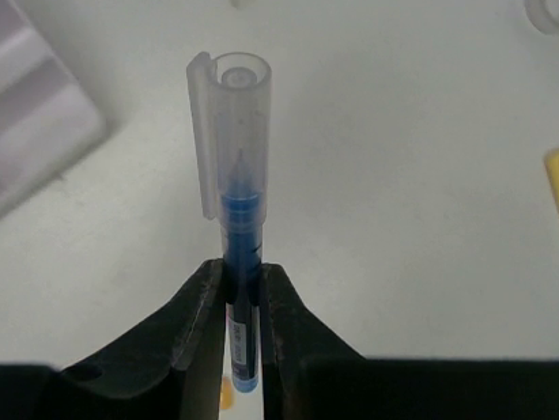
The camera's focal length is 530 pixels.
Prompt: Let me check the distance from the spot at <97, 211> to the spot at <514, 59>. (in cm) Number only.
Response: 36.7

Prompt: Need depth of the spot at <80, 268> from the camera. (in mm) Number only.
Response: 407

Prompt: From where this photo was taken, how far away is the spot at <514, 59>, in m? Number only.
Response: 0.455

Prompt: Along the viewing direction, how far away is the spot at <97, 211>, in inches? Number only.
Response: 16.0

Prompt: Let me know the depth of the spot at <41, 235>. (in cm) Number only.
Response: 40.0

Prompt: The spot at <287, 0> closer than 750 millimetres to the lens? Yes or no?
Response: Yes

